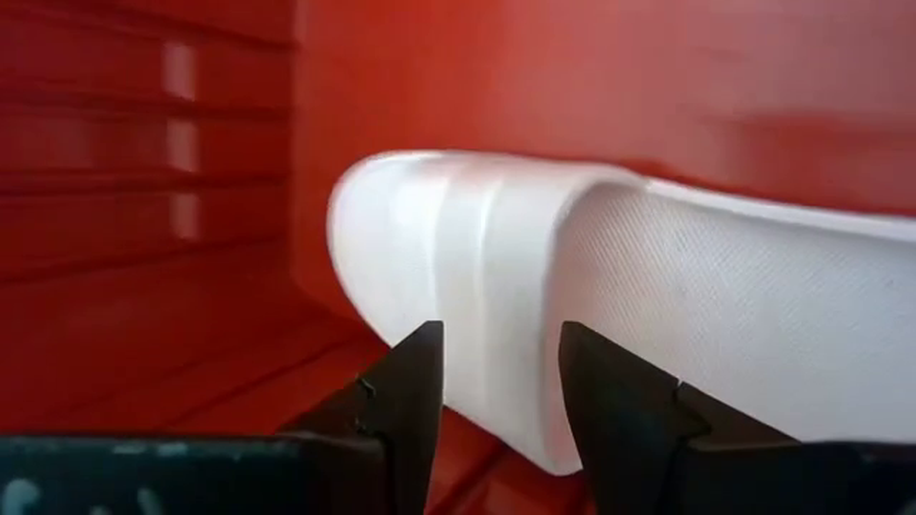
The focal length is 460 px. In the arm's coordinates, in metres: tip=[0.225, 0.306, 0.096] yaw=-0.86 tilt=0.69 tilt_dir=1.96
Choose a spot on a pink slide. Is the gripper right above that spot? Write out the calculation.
Pink slide: pixel (616, 309)
Where the gripper would land: (610, 294)
Error right in the image ≈ 0.001 m
Error up in the image ≈ -0.006 m
Image right, in the arm's axes = (cos(yaw), sin(yaw)) = (cos(-0.86), sin(-0.86)) = (0.652, -0.758)
Image up, in the arm's axes = (-sin(yaw), cos(yaw)) = (0.758, 0.652)
Move = error right × image right + error up × image up = 0.001 × (0.652, -0.758) + (-0.006) × (0.758, 0.652) = (-0.004, -0.005) m
Target = tip + move = (0.225, 0.306) + (-0.004, -0.005) = (0.221, 0.301) m
Distance to move = √((-0.004)² + (-0.005)²) = 0.006 m
Lined up (within 0.02 m)? 0.006 < 0.02, so yes
